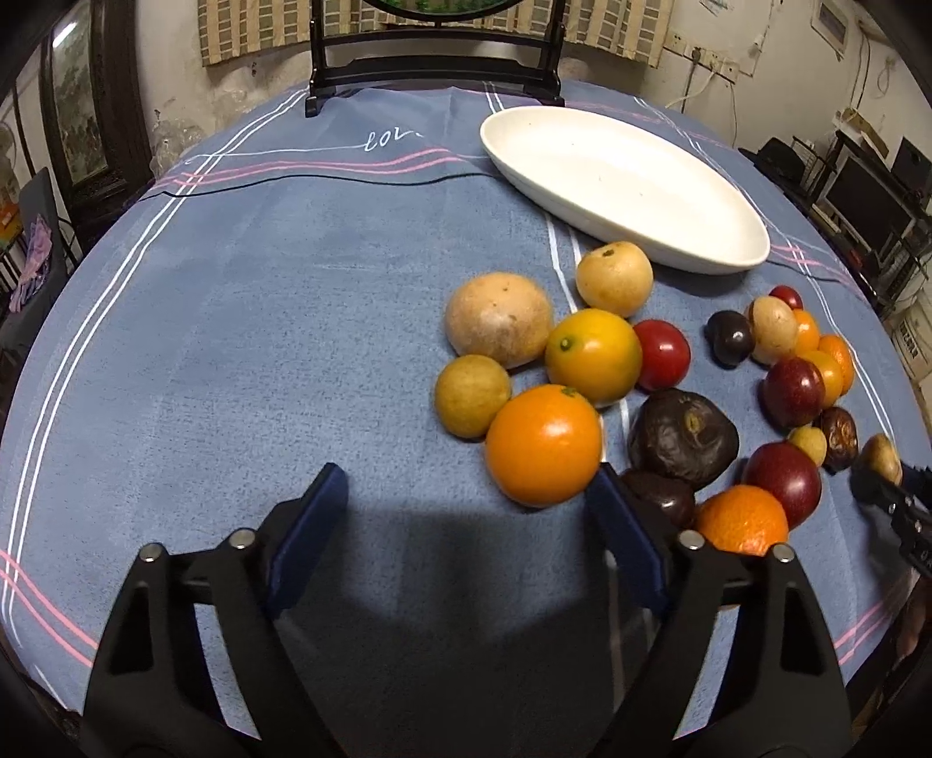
Question: How far should the jaws open to grab the large orange at pixel column 545, row 438?
Answer: 1.5 inches

Question: How far is the white plate from me, looking through this camera?
Answer: 10.3 inches

Question: Which is closer to where the photo was taken from, the small dark fruit at pixel column 729, row 335 or the large orange at pixel column 545, row 438?
Answer: The large orange

Question: How far is the large orange at pixel column 545, row 438 to the small dark fruit at pixel column 729, row 335?
Answer: 5.2 inches

